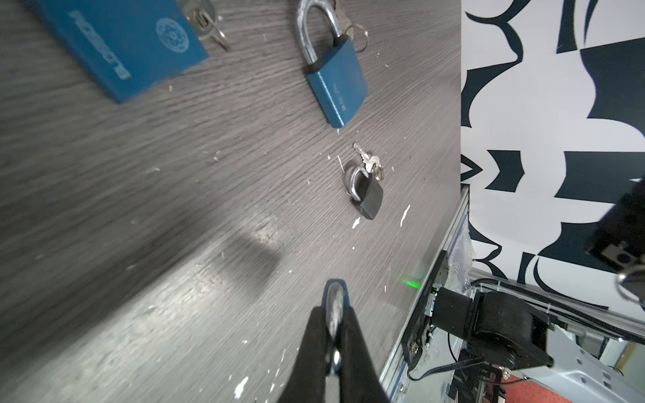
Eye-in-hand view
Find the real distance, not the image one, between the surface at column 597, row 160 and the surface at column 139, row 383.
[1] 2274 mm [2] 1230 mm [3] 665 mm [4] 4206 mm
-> [3] 665 mm
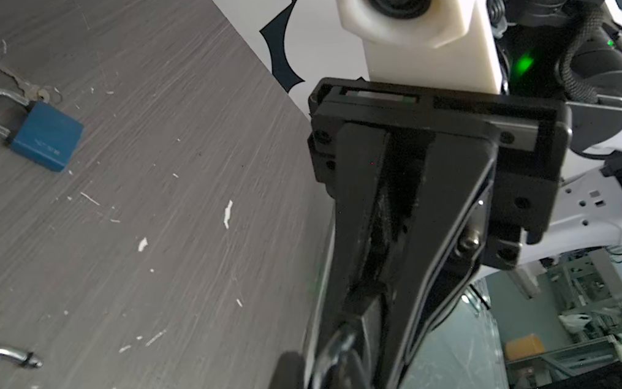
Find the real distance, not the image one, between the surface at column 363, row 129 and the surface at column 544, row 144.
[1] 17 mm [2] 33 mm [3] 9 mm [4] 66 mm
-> [4] 66 mm
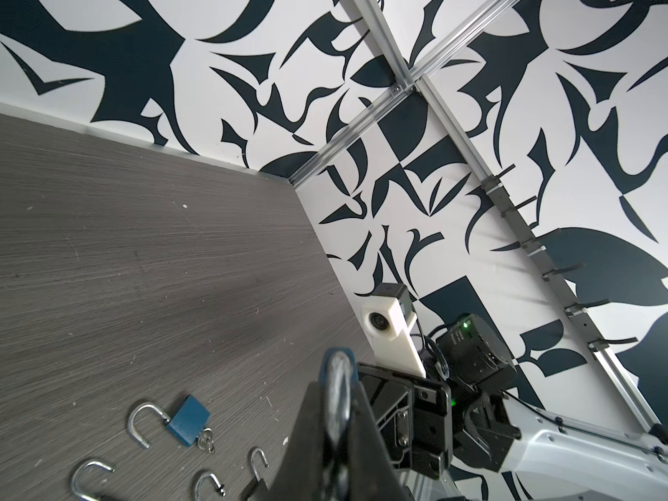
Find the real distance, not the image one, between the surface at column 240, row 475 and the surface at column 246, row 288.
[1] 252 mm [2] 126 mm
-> [1] 252 mm
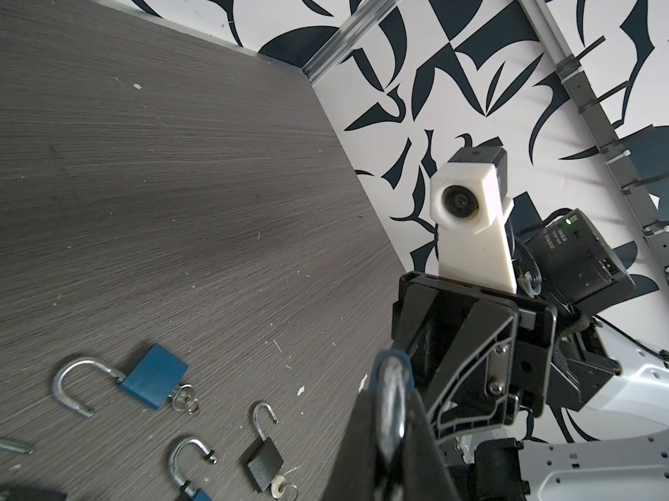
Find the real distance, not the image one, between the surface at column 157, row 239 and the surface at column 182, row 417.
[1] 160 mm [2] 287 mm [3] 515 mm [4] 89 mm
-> [1] 160 mm
